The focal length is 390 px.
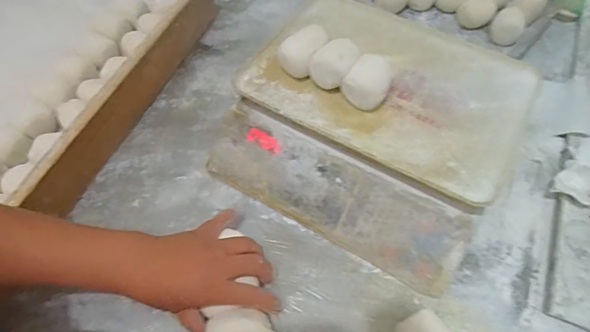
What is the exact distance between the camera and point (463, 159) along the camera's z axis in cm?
42.2

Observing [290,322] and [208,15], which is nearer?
[290,322]

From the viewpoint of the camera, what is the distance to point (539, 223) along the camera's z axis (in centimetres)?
49.1

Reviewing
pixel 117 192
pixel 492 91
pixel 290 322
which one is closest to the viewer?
pixel 290 322

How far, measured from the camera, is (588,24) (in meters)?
0.683

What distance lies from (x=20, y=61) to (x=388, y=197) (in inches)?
24.76

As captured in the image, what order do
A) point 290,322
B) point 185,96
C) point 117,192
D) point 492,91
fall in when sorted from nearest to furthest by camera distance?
point 290,322, point 492,91, point 117,192, point 185,96

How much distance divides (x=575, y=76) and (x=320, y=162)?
0.470 m

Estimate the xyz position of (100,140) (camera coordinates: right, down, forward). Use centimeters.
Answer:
(-25.8, -3.4, 52.3)

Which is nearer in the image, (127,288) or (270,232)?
(127,288)

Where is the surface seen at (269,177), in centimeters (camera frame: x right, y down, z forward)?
(-3.2, 1.4, 49.3)

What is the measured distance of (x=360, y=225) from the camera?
1.485 ft

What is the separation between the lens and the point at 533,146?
1.799ft

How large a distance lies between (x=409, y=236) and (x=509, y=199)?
177 mm

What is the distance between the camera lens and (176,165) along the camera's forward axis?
1.770 feet

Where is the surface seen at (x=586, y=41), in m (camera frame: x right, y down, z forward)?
(0.505, -0.217, 0.662)

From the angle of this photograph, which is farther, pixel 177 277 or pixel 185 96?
pixel 185 96

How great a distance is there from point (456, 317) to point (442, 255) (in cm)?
7.6

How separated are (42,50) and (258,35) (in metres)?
0.356

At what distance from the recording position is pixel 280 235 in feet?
1.589

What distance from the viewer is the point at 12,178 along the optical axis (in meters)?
0.485

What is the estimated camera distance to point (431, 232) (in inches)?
16.57

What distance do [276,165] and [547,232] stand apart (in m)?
0.354
